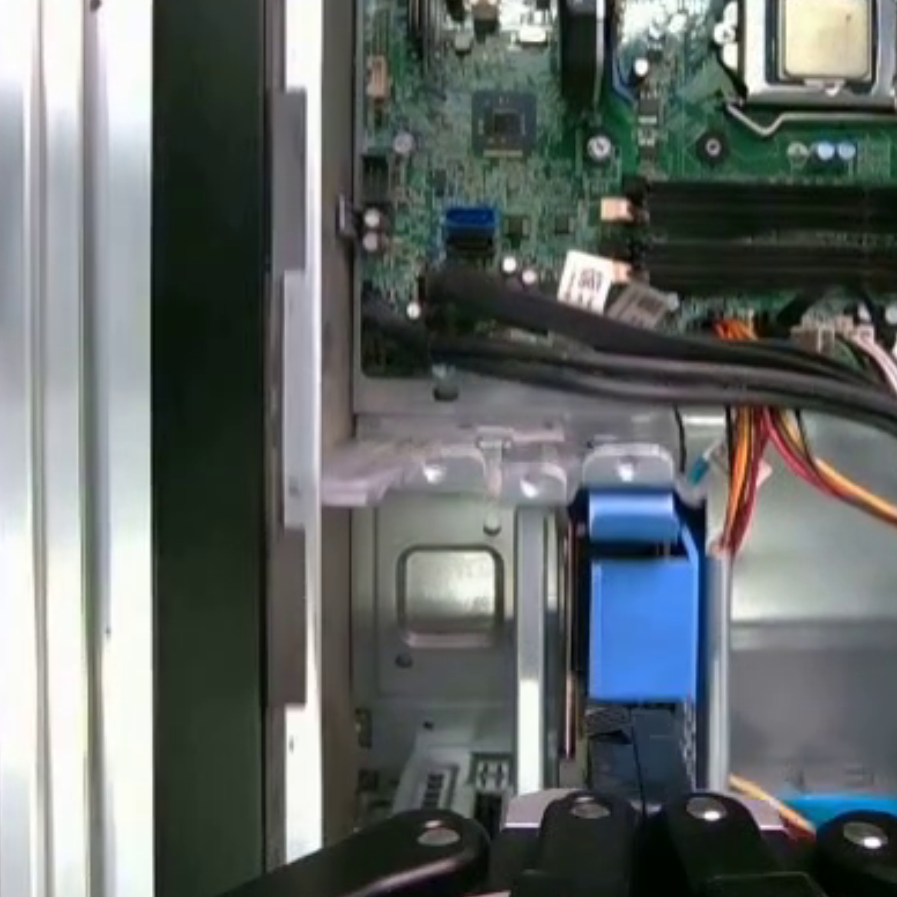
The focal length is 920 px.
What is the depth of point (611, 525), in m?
0.169
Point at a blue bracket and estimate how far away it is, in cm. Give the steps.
Location: (646, 599)
Edges: (590, 596), (699, 596)
Size in pixels = 699 - 590 = 109 px
Physical size: about 2.1 cm
Depth = focal length * physical size / size in pixels = 920 * 2.1 / 109 = 17.7 cm
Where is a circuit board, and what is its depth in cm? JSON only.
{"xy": [479, 137], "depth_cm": 31.0}
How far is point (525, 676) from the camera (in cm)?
17.6
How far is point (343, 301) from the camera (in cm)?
29.7
